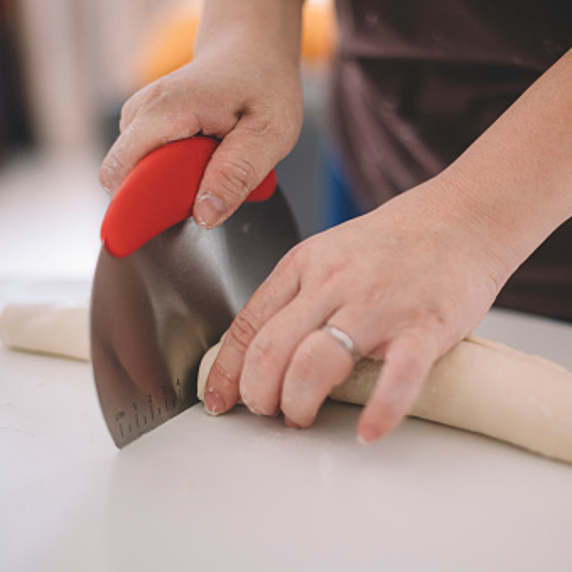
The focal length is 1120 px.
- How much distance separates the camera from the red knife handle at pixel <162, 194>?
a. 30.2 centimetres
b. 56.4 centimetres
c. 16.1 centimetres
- b
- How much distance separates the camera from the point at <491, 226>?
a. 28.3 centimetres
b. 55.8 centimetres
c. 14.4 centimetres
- b
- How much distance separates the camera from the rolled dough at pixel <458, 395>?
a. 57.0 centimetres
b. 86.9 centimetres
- a
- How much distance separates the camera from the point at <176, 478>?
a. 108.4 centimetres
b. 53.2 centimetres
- b
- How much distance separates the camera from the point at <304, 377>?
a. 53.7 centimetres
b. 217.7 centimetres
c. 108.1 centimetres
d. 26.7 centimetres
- a
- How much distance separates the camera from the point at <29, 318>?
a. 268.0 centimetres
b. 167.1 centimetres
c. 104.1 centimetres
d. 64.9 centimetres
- d
